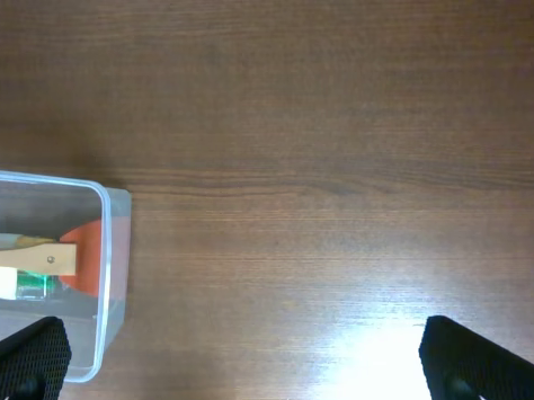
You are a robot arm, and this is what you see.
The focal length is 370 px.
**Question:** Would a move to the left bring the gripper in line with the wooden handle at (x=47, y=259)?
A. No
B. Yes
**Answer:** B

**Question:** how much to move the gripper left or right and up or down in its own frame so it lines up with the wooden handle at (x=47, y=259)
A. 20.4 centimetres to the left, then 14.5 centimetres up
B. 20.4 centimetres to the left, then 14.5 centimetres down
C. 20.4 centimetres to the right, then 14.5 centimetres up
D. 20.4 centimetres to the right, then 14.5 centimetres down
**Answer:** B

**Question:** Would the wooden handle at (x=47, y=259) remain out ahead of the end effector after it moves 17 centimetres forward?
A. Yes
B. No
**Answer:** A

